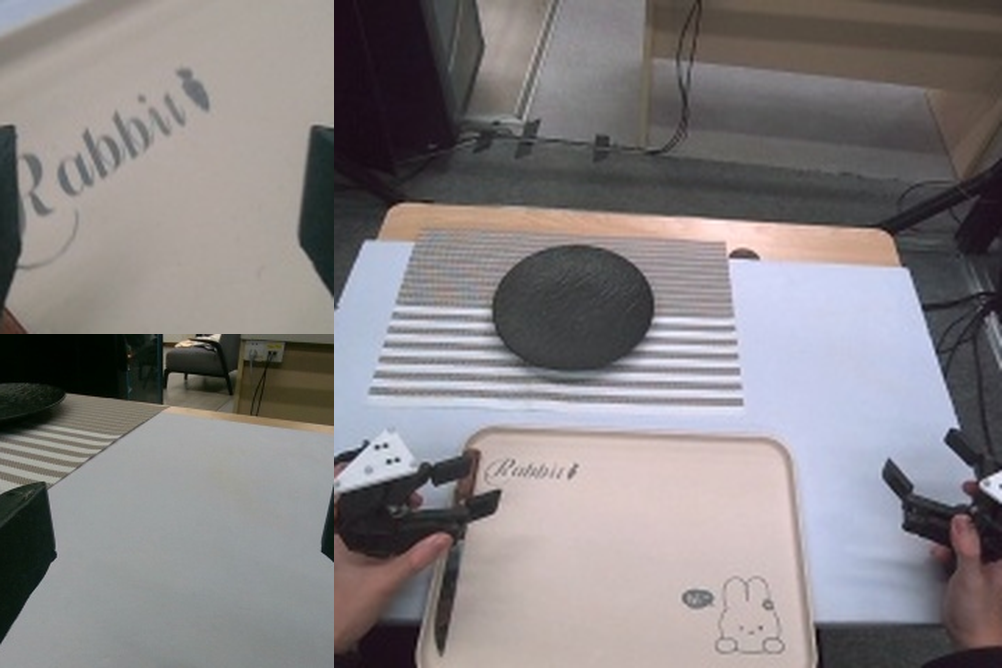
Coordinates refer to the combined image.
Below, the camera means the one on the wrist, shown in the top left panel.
Estimate depth: pixel column 22, row 191. Measure in inches. Tell me briefly.
=> It's about 6.2 inches away.
how far away is pixel column 43, row 115 from the camera in this shot
Measure in inches. Tell me briefly.
=> Looks like 6.9 inches.
Where along the depth axis is pixel column 236, row 238, counting from the camera in inches? Tell me briefly.
=> Estimated at 6.8 inches.
